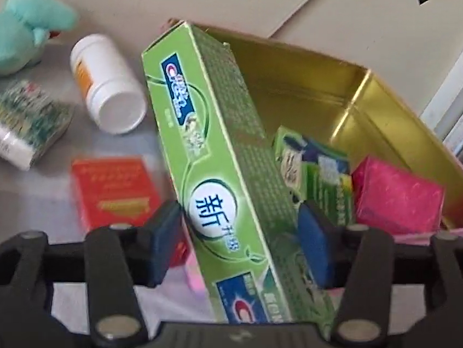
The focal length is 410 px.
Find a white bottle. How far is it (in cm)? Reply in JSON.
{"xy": [106, 85], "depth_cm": 32.9}
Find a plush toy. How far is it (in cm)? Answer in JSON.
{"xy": [15, 38], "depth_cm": 33.4}
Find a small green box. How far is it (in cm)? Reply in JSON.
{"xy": [314, 167], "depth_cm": 36.7}
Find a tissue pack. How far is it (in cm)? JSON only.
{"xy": [21, 123], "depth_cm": 26.7}
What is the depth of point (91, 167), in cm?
27.4
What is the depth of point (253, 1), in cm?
49.3
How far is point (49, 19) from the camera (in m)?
0.359
